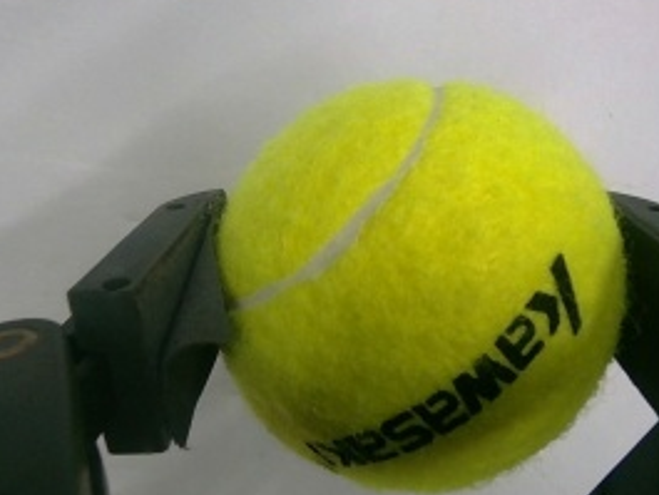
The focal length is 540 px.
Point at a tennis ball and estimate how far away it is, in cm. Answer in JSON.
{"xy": [419, 245], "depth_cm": 6.0}
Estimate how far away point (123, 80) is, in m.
0.143
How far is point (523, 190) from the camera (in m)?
0.064
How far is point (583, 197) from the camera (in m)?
0.070
